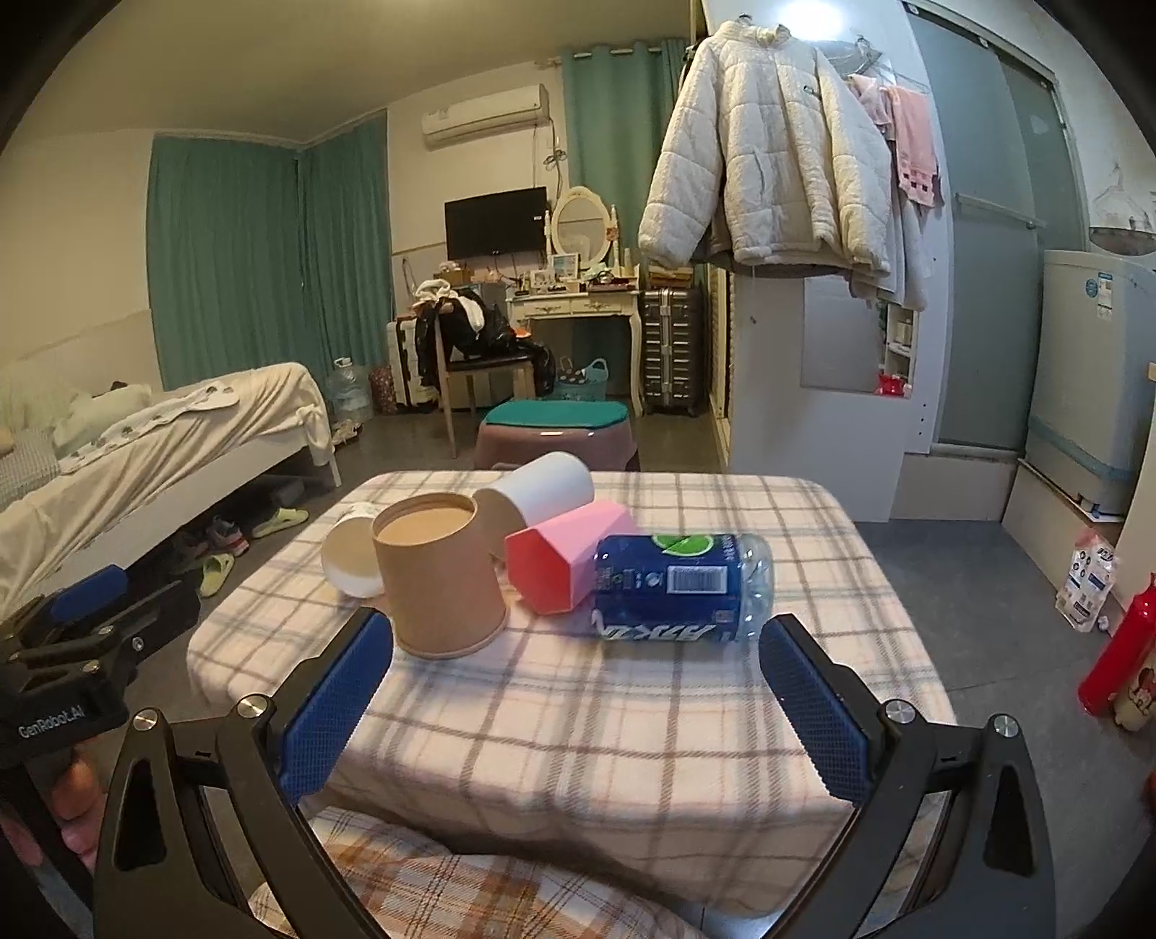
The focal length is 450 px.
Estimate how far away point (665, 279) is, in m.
2.179
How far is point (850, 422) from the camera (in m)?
1.162
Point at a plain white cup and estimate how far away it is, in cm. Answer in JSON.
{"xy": [555, 484], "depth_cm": 37.8}
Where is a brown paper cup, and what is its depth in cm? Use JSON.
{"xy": [443, 594], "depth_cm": 25.9}
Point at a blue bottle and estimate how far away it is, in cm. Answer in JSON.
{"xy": [672, 588], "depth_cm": 24.8}
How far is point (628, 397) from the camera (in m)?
2.583
